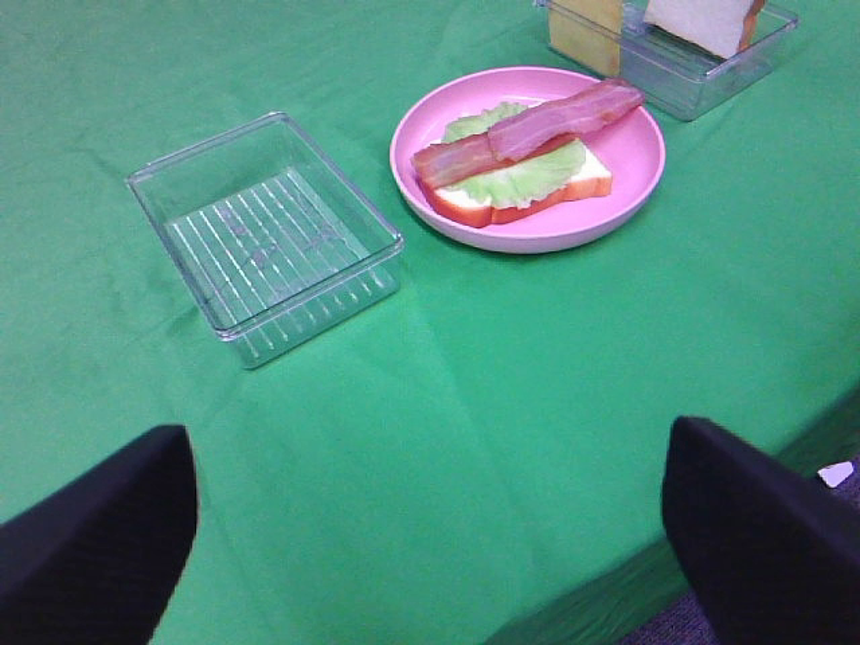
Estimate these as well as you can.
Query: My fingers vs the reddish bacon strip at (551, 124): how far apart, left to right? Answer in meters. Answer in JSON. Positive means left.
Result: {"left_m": -0.104}
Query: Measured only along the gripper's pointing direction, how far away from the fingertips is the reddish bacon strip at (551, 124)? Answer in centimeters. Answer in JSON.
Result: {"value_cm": 43.3}
